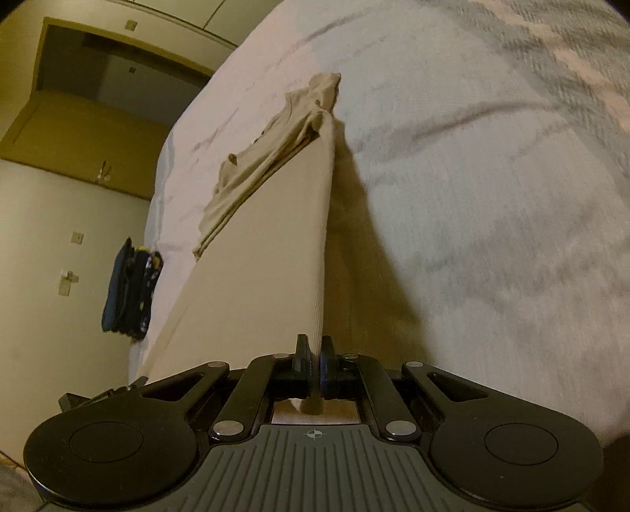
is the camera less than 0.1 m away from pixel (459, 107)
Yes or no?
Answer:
no
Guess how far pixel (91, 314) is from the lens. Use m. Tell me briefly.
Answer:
In camera coordinates, pixel (91, 314) has a depth of 1.611 m.
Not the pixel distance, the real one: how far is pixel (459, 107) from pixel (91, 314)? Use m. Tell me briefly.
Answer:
The vector from pixel (459, 107) to pixel (91, 314) has a length of 2.212 m.
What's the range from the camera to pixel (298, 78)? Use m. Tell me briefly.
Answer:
The depth of pixel (298, 78) is 0.494 m.
